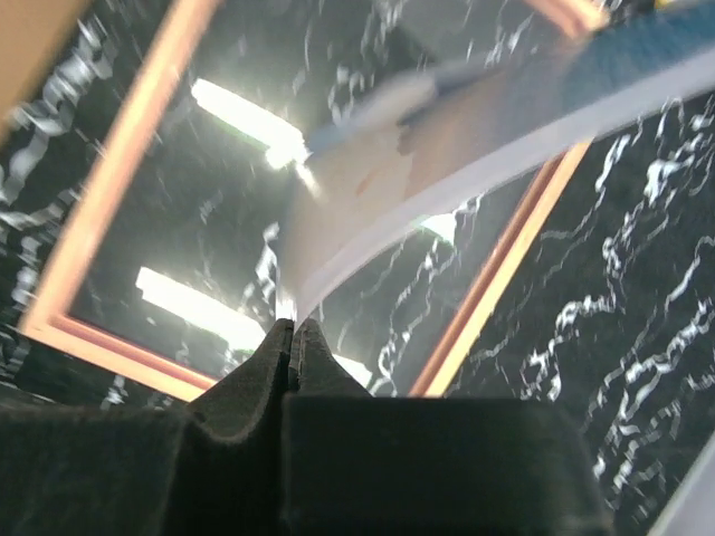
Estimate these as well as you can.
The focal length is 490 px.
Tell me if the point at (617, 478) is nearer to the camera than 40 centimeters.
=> no
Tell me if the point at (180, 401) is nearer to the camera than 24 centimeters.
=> no
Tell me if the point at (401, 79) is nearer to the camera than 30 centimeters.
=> no
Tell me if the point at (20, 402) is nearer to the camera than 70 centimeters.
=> yes
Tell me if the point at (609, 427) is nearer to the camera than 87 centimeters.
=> yes
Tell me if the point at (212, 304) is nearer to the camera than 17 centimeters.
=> no
